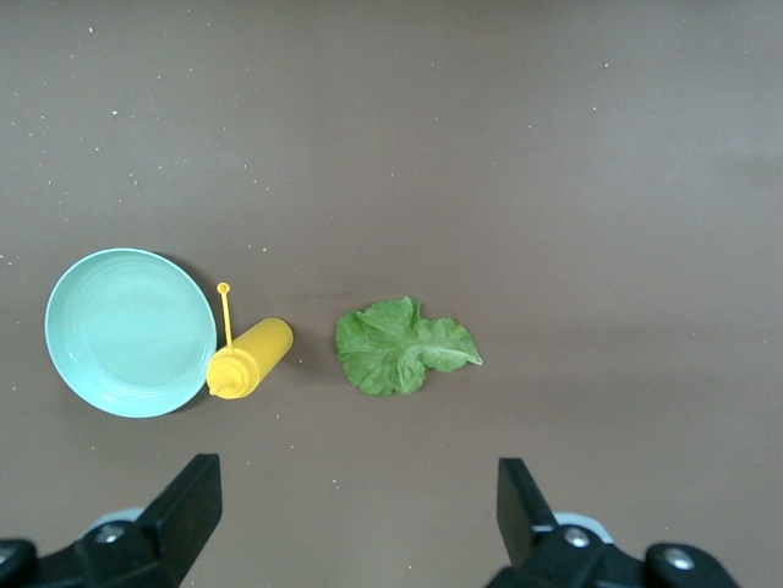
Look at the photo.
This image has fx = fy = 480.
Hey, how wide's the green lettuce leaf near (398, 346) (m)? about 0.14 m
Of the mint-green plate near (129, 330) and the yellow squeeze bottle near (251, 357), which lies nearer to the camera? the yellow squeeze bottle
What is the depth value of the green lettuce leaf near (398, 346) (m)? about 0.55 m
